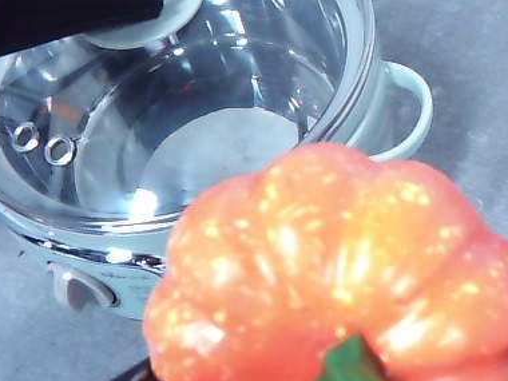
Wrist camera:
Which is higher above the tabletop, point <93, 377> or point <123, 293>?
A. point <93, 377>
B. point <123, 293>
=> B. point <123, 293>
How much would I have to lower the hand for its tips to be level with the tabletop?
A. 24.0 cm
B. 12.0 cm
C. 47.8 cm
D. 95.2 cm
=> A. 24.0 cm
